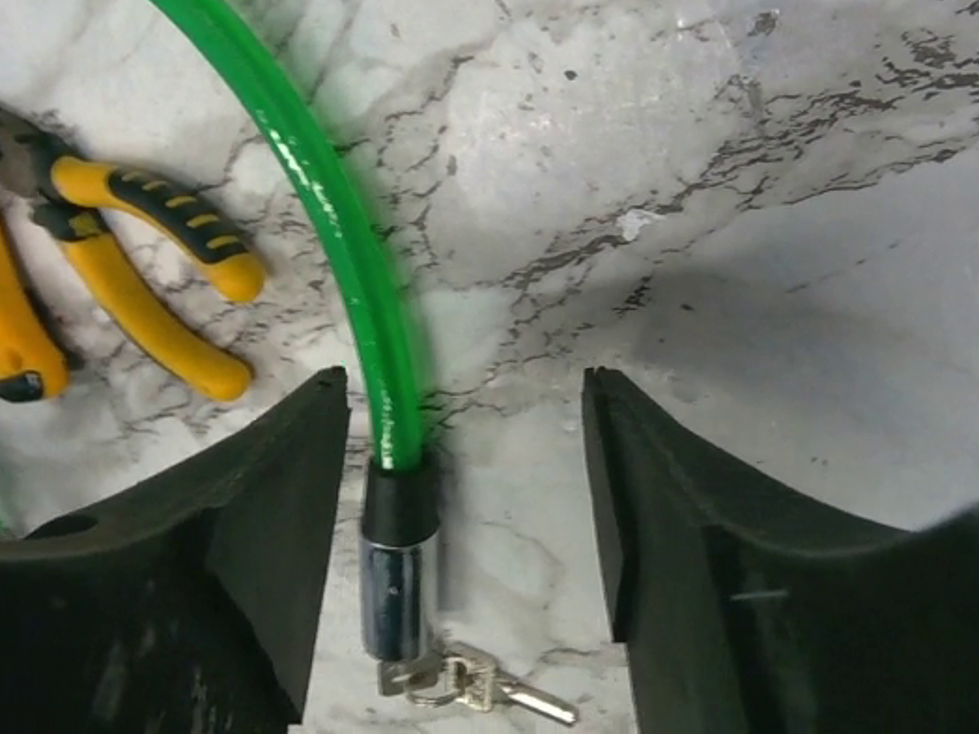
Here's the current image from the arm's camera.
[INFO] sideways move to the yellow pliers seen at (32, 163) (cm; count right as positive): -14.1
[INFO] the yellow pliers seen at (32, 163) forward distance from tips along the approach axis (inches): 3.8
